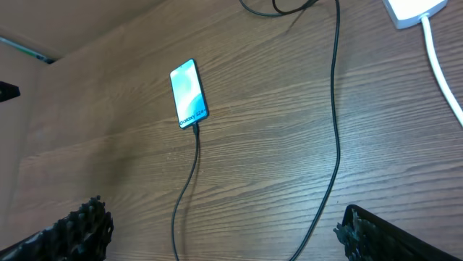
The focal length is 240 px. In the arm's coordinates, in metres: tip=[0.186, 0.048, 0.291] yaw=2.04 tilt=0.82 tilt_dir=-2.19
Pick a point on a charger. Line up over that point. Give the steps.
Charger: at (410, 11)
Going straight down, the gripper lands at: (318, 201)
Gap right in the image: about 0.154 m
Gap up in the image: about 0.265 m
Image right, in the arm's axes = (cos(yaw), sin(yaw)) = (cos(2.04), sin(2.04)) = (-0.452, 0.892)
Image up, in the arm's axes = (-sin(yaw), cos(yaw)) = (-0.892, -0.452)
Move = gap right * image right + gap up * image up = 0.154 * (-0.452, 0.892) + 0.265 * (-0.892, -0.452) = (-0.306, 0.018) m
Target = tip + move = (0.186, 0.048) + (-0.306, 0.018) = (-0.120, 0.066) m
Distance to move = sqrt((-0.306)^2 + 0.018^2) = 0.307 m
Already lined up (within 0.02 m)? 0.307 >= 0.02, so no
